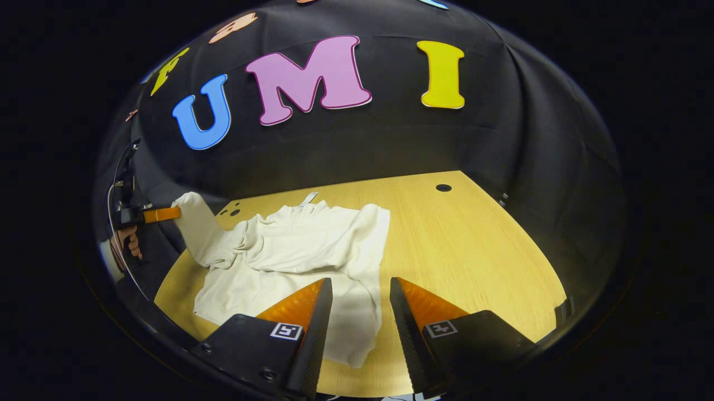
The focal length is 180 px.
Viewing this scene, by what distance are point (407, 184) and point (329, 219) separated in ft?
1.06

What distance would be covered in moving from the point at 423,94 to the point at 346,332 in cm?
69.4

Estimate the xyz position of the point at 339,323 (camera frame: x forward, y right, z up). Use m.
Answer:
(0.227, -0.030, -0.217)

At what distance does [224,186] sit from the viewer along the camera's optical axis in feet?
2.18

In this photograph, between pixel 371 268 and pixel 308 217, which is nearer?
pixel 371 268

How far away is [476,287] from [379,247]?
22.9 cm

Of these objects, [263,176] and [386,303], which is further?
[263,176]

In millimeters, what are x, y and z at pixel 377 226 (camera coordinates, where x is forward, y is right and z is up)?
(435, 49, -59)

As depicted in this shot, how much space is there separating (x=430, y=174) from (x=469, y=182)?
16.8cm

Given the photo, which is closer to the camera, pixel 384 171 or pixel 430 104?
pixel 430 104

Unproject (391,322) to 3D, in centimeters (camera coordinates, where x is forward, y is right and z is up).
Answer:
(22.5, 5.3, -21.3)

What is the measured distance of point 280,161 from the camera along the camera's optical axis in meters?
0.61

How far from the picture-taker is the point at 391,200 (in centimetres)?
56.4

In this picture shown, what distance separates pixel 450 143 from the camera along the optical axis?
57.5 cm

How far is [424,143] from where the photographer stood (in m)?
0.58

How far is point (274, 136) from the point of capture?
526 millimetres

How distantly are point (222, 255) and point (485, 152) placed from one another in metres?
1.02

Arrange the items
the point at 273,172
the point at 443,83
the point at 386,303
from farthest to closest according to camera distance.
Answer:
the point at 273,172
the point at 443,83
the point at 386,303

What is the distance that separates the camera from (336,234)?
437mm

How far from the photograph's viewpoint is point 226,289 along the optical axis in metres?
0.29

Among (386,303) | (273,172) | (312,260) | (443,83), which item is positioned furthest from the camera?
(273,172)

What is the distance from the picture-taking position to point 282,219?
0.55 metres

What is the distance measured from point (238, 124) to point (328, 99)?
33.2 centimetres
